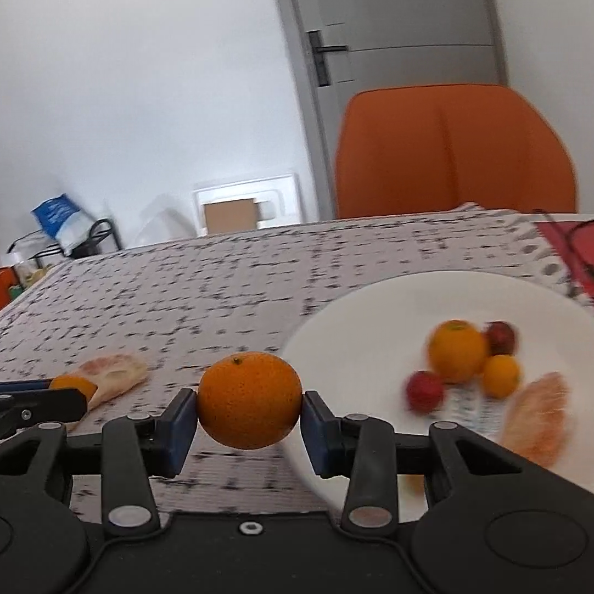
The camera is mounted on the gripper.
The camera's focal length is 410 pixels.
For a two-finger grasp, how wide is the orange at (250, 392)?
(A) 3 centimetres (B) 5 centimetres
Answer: (A)
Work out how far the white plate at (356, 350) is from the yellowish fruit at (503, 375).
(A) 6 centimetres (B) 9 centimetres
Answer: (B)
